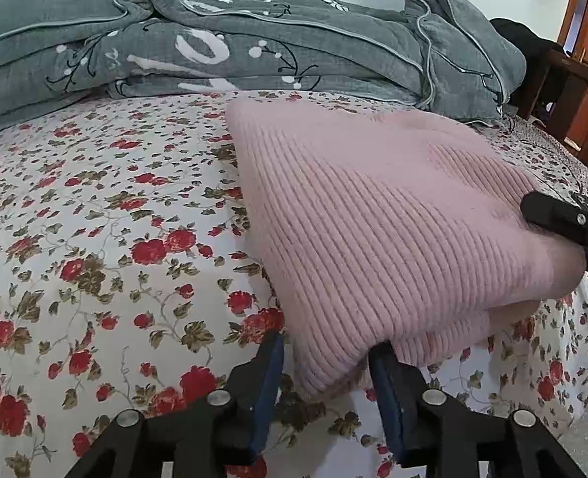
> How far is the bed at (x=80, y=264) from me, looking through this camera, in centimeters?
Estimated at 15.6 cm.
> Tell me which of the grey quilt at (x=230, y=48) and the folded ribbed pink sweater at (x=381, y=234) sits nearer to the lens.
I'd say the folded ribbed pink sweater.
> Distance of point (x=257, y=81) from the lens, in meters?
The camera is 0.483 m from point (x=257, y=81).
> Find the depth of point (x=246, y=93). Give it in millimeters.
Looks like 474 mm.
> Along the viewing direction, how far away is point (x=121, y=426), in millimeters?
It's roughly 58 mm from the lens.
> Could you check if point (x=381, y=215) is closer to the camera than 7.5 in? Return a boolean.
True
